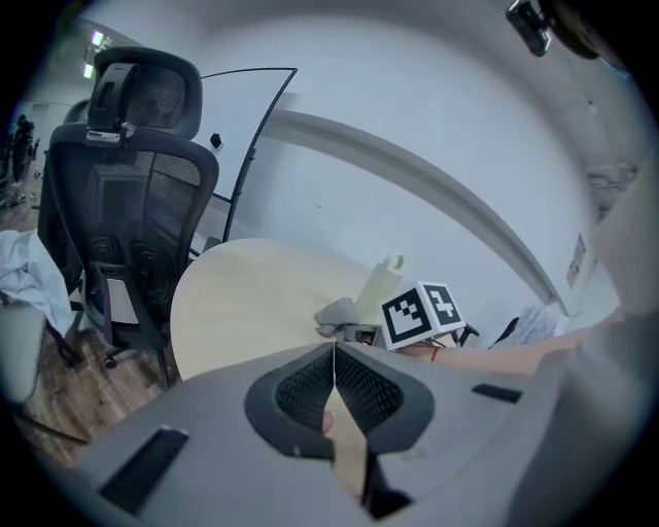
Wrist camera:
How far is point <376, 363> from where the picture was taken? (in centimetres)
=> Looks like 7.4 centimetres.
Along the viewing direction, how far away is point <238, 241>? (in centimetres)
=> Depth: 54.4 centimetres.
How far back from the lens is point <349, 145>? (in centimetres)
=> Estimated at 85.5 centimetres.
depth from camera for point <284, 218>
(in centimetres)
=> 104.3 centimetres or so.
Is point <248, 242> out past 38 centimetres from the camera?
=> yes
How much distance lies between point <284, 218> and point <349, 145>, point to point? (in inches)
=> That's roughly 25.8 inches.
